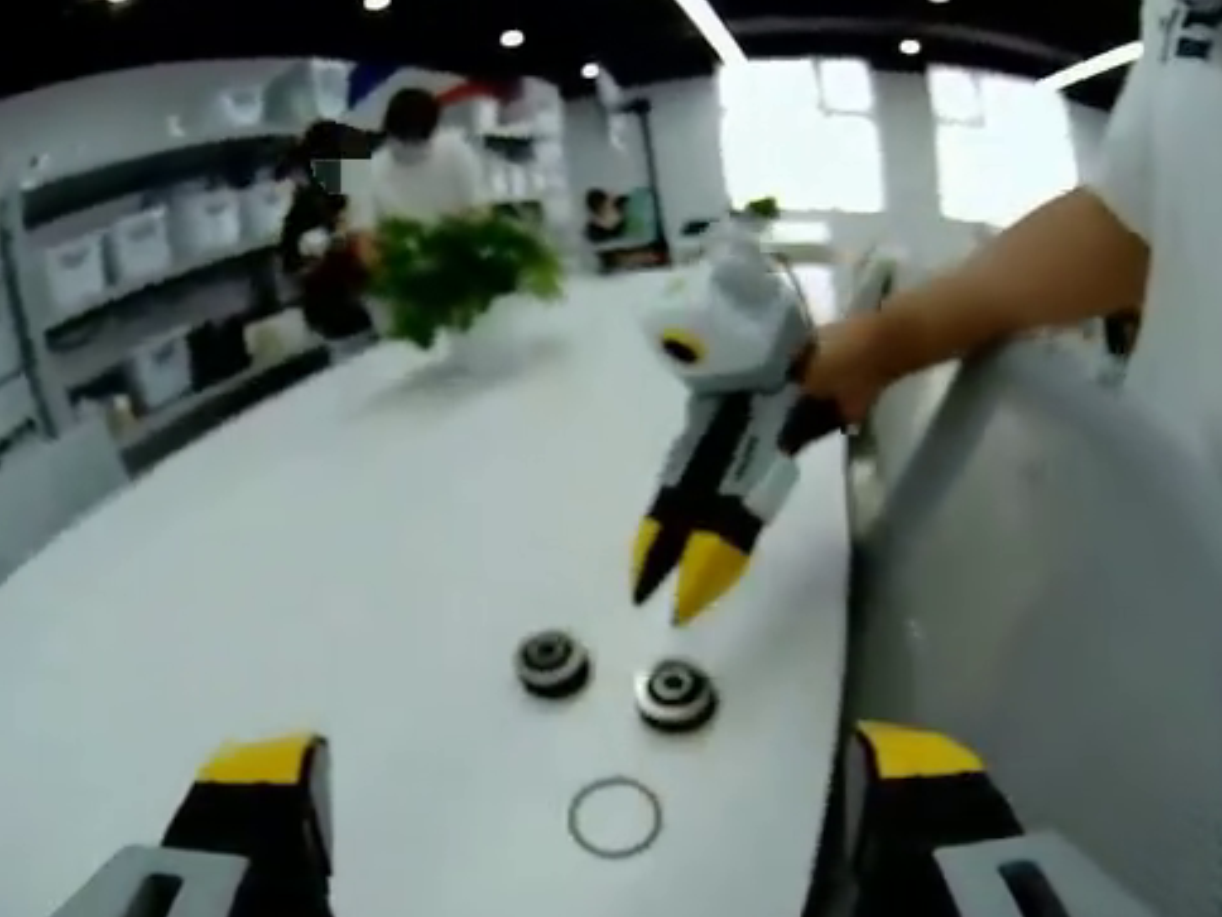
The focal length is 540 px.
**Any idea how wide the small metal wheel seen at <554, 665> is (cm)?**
4.2 cm

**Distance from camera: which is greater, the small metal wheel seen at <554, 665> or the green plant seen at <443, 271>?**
the green plant

